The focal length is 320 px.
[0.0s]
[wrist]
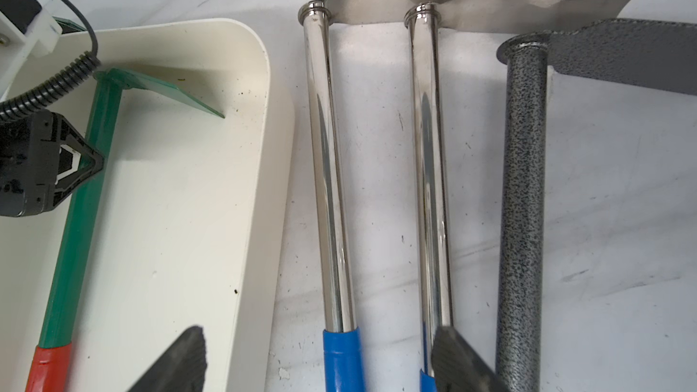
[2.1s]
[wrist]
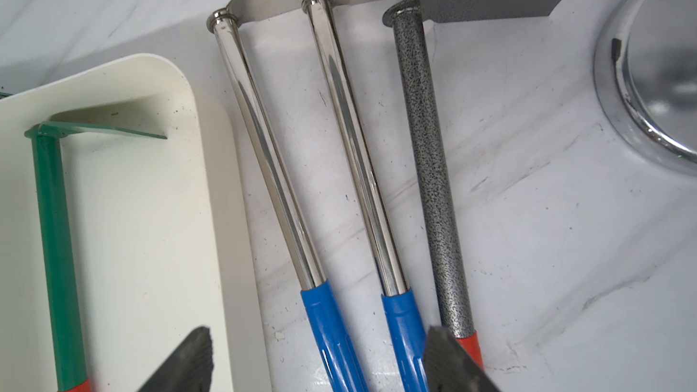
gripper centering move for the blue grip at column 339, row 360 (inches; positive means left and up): (-0.5, -6.1)
